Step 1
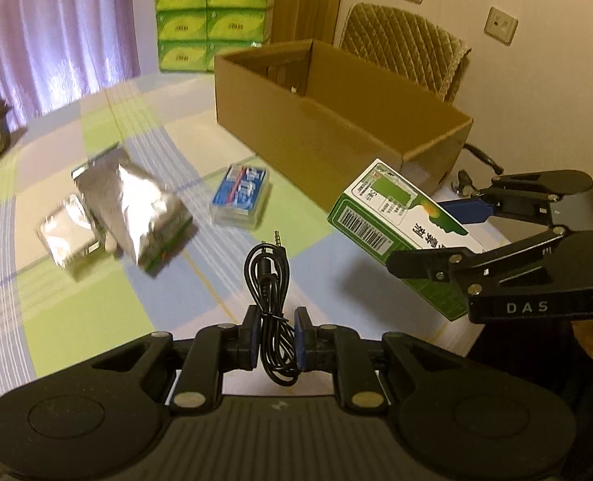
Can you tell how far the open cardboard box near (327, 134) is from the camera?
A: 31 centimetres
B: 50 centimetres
A: 31 centimetres
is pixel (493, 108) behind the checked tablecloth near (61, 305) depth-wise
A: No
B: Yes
B: Yes
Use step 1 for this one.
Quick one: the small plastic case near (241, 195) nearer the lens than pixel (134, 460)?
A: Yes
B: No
B: No
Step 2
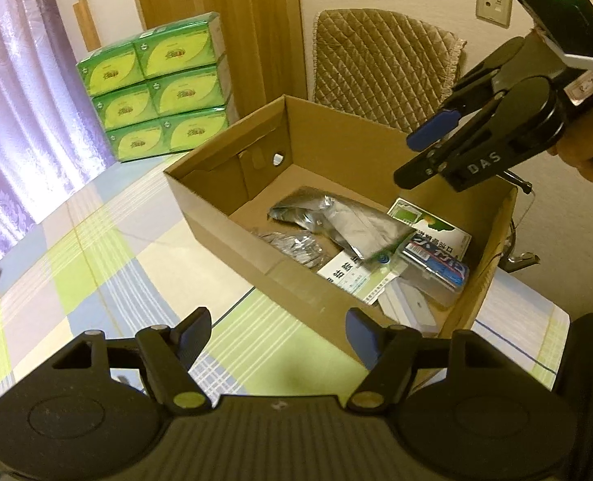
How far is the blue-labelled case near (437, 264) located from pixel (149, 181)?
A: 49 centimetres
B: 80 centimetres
A: 49 centimetres
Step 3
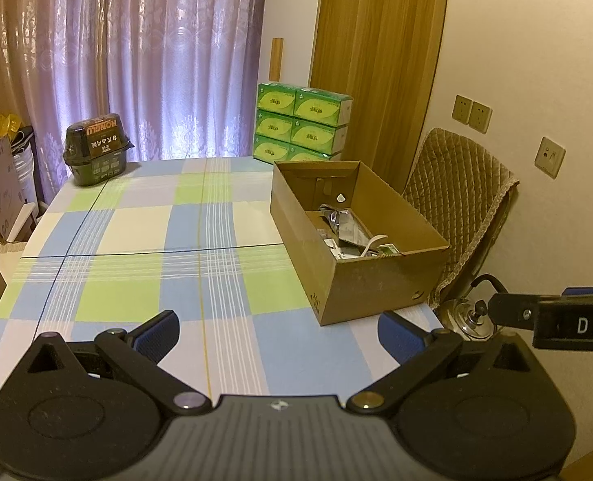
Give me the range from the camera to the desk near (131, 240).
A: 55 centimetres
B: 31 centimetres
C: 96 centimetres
A: 55 centimetres
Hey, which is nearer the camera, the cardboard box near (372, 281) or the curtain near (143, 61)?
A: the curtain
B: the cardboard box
B: the cardboard box
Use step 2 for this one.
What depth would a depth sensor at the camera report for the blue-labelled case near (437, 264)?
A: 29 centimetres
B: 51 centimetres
A: 29 centimetres
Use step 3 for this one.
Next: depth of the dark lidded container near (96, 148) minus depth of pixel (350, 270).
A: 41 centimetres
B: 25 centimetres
B: 25 centimetres
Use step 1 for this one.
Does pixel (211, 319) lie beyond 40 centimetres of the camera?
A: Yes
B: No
B: No
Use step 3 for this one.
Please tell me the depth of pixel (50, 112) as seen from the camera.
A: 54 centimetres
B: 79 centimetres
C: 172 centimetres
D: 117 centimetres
D: 117 centimetres
